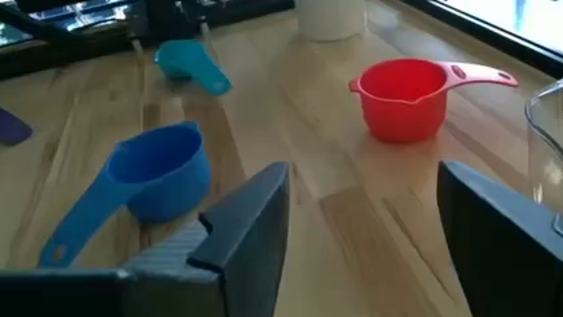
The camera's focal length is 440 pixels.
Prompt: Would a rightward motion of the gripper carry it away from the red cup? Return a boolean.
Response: false

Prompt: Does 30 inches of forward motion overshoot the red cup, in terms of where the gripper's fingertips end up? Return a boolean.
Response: true

